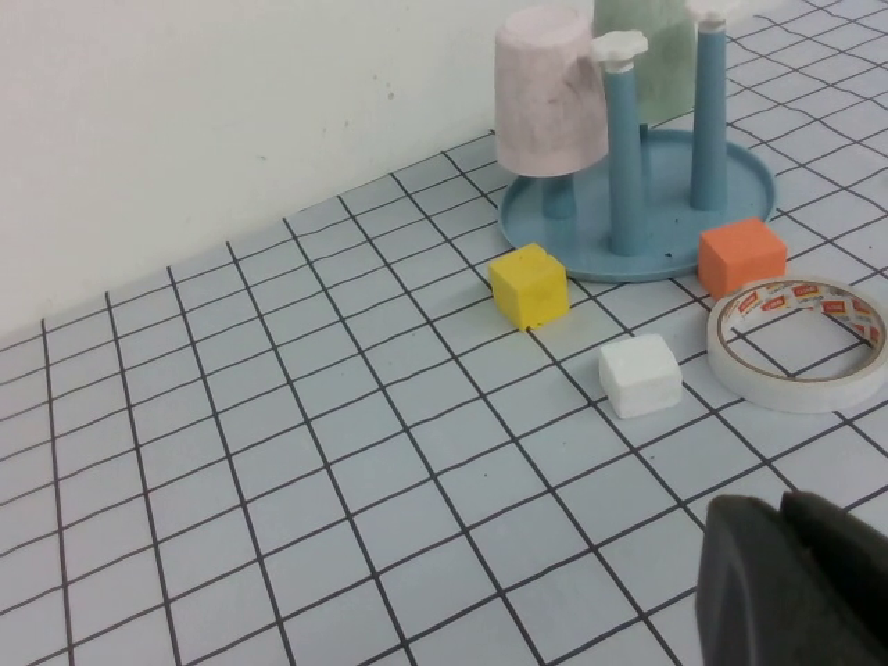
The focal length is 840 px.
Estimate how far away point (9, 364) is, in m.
0.587
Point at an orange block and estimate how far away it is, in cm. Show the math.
Location: (741, 253)
Endpoints: (699, 270), (780, 239)
Apparent span = sqrt((780 - 699)**2 + (270 - 239)**2) = 87 px
True span ~ 4.9 cm
Depth = focal length * true span / apparent span = 840 * 4.9 / 87 = 47.3 cm
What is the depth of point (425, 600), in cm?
38.5
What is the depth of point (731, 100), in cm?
70.3
